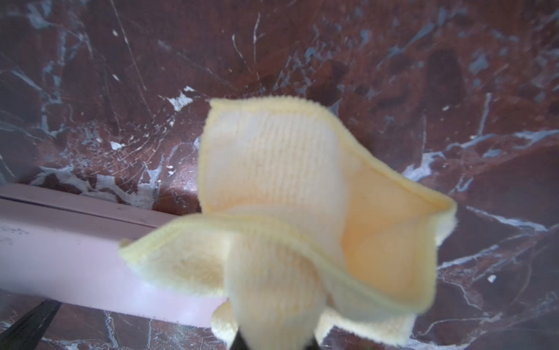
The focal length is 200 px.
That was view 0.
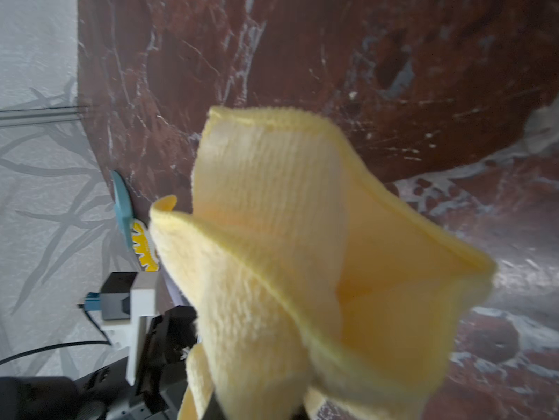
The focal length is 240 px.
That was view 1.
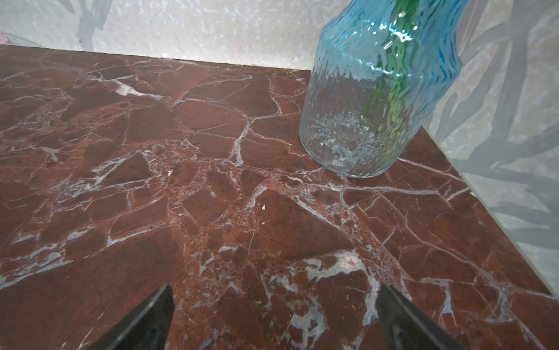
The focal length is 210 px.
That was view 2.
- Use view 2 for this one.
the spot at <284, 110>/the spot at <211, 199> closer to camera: the spot at <211, 199>
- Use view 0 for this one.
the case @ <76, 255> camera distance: 0.12 m
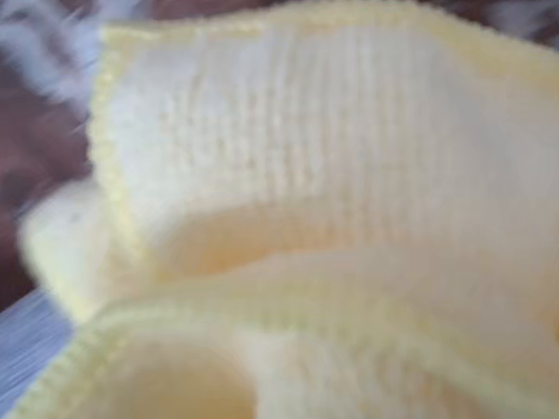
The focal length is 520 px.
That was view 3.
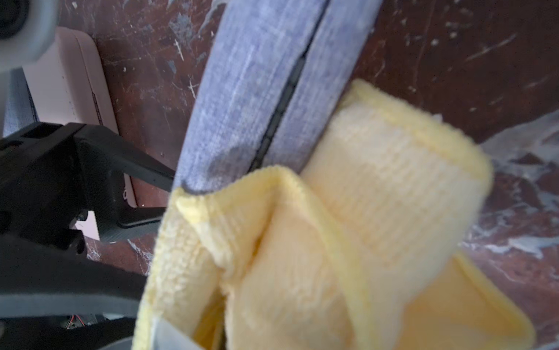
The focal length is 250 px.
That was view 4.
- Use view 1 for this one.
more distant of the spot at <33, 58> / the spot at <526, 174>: the spot at <33, 58>
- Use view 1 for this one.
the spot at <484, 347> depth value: 0.15 m
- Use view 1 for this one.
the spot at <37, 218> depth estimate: 0.60 m
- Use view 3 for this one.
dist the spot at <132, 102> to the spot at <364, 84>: 0.03 m
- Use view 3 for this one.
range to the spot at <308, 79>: 0.06 m
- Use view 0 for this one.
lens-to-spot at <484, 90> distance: 0.10 m
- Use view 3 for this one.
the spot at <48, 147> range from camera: 0.17 m
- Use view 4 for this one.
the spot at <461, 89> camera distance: 0.11 m
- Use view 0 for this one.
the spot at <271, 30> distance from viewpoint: 0.09 m
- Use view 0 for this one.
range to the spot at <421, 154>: 0.11 m
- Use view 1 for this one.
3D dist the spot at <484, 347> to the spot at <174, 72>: 0.35 m
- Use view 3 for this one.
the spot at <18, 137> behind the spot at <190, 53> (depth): 0.10 m
